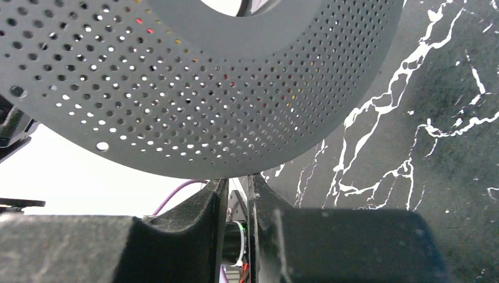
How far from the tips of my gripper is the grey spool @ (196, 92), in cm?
6.9 cm.
